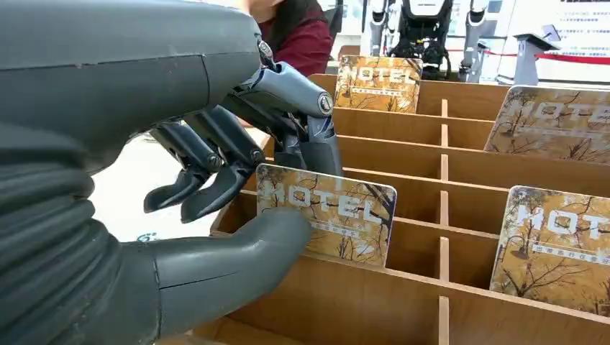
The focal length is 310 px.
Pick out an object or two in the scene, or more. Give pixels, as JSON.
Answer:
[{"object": "hotel card", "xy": [326, 214]}]

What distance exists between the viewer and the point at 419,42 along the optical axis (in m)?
2.285
